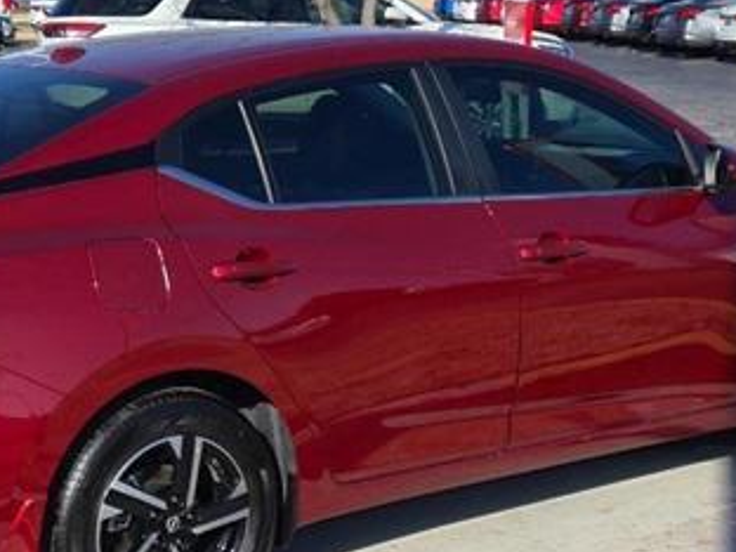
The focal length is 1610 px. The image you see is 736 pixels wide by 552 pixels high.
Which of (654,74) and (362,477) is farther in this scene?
(654,74)

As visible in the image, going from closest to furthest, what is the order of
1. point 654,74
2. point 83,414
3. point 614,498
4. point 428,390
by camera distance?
point 83,414, point 428,390, point 614,498, point 654,74

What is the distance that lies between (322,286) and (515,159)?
3.23ft

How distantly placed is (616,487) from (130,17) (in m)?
11.8

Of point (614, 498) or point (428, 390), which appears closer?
point (428, 390)

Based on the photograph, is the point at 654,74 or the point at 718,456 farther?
the point at 654,74

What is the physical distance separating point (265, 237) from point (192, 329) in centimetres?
38

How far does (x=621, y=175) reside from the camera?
5381 millimetres

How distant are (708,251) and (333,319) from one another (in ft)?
5.15

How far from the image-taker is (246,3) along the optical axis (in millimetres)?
16849

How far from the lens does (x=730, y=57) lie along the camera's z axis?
3430 centimetres

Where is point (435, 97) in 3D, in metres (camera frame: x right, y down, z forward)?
(0.20, -0.54, 4.95)

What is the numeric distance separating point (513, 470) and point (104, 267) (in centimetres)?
163

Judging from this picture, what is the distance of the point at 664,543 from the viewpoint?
17.2ft

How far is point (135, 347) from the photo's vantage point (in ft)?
13.3

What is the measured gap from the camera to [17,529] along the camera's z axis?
157 inches

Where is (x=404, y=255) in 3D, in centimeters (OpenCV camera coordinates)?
(10, -6, 464)

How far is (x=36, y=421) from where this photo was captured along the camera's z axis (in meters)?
3.93

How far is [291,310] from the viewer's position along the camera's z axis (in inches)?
172

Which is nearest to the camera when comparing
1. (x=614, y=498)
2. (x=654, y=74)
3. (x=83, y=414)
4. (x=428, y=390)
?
(x=83, y=414)

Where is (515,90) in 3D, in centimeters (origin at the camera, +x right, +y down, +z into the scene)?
(47, -59, 520)

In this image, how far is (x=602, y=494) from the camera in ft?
18.8

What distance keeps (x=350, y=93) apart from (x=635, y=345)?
1262 mm
